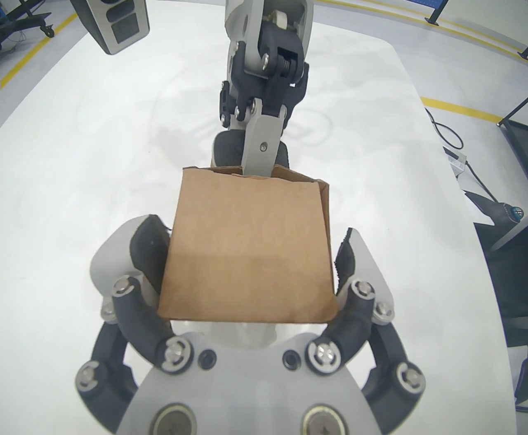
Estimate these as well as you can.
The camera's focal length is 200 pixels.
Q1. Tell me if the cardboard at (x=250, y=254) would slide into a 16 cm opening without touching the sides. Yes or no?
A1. yes

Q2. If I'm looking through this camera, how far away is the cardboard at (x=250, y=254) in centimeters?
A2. 9.3 cm

